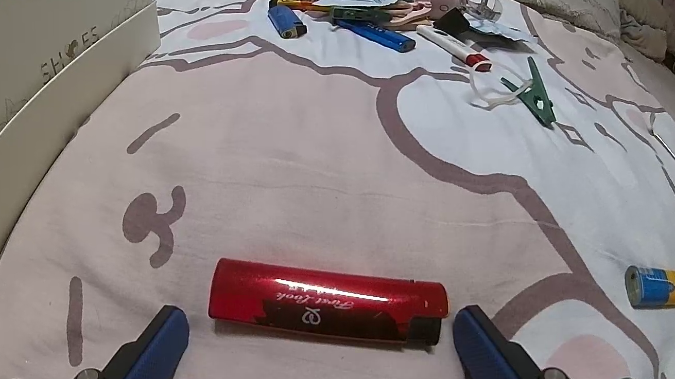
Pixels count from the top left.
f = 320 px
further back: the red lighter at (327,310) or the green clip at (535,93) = the green clip
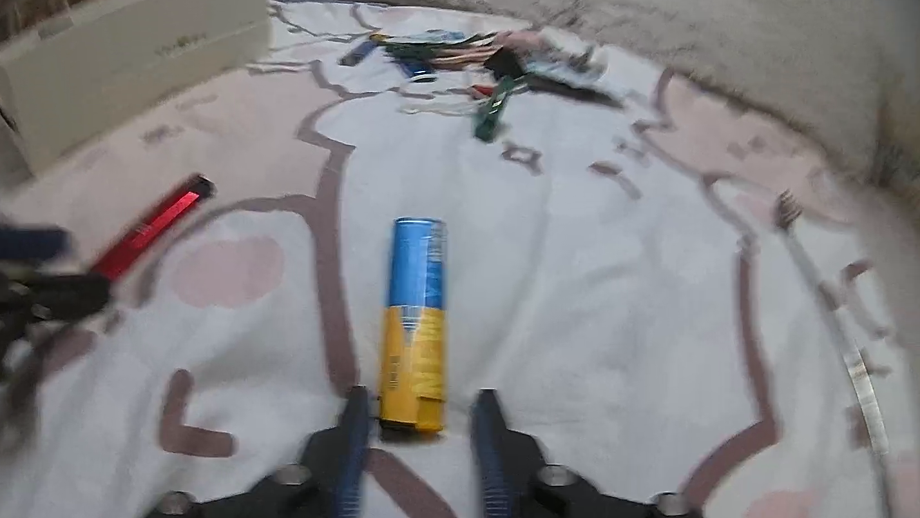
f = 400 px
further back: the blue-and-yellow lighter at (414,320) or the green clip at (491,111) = the green clip
